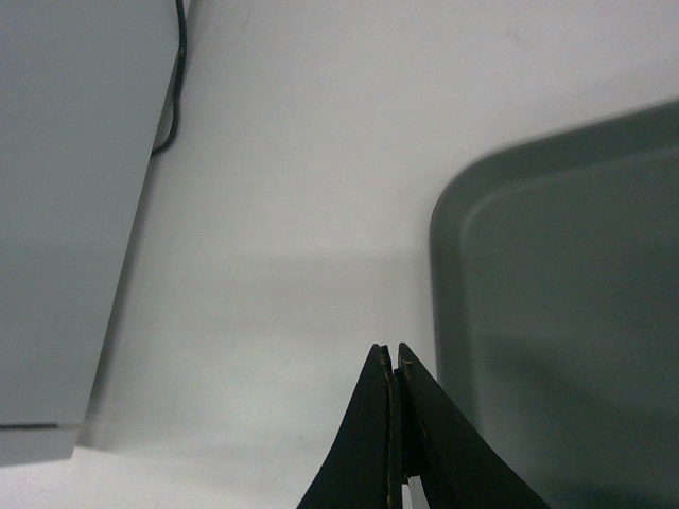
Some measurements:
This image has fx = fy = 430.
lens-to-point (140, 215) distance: 25.7cm.
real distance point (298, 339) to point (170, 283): 8.6cm.
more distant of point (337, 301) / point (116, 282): Point (116, 282).
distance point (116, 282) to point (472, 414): 19.2cm.
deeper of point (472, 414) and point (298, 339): Point (298, 339).
